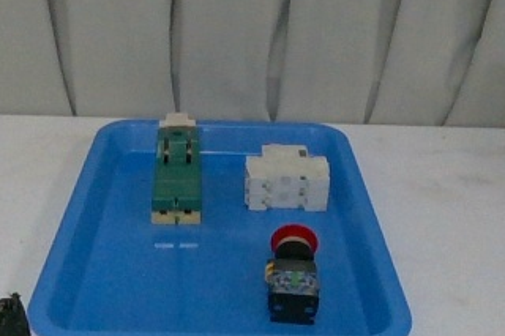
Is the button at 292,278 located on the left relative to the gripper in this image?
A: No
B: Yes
A
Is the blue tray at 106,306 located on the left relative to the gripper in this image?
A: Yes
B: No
A
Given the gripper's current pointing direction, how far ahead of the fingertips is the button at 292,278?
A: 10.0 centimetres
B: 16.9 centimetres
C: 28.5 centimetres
C
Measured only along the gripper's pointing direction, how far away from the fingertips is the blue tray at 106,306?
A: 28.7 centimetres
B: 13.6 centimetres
A
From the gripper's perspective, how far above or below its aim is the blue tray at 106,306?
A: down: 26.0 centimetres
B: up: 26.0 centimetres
A
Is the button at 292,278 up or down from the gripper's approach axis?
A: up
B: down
B
